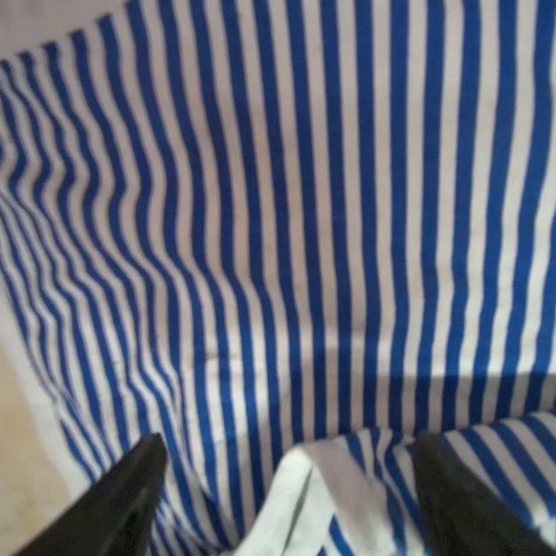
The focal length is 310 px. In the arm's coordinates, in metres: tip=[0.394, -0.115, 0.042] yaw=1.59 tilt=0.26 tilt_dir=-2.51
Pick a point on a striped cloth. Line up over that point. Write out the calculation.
Striped cloth: pixel (325, 218)
Where the gripper would land: (295, 387)
Error right in the image ≈ 0.010 m
Error up in the image ≈ 0.064 m
Image right, in the arm's axes = (cos(yaw), sin(yaw)) = (cos(1.59), sin(1.59)) = (-0.019, 1.000)
Image up, in the arm's axes = (-sin(yaw), cos(yaw)) = (-1.000, -0.019)
Move = error right * image right + error up * image up = 0.010 * (-0.019, 1.000) + 0.064 * (-1.000, -0.019) = (-0.064, 0.009) m
Target = tip + move = (0.394, -0.115) + (-0.064, 0.009) = (0.330, -0.106) m
Length of the move = sqrt((-0.064)^2 + 0.009^2) = 0.065 m
Lined up before moving (within 0.02 m)? 0.065 >= 0.02, so no
